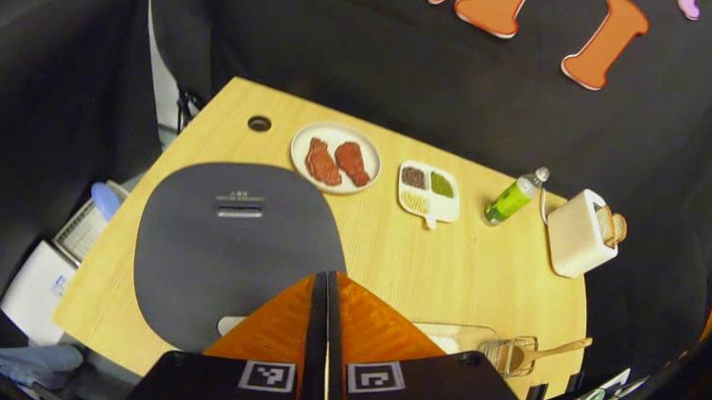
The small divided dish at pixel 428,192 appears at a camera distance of 73.4 cm.
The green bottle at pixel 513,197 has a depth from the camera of 65.6 cm.
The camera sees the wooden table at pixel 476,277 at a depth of 63.8 cm.
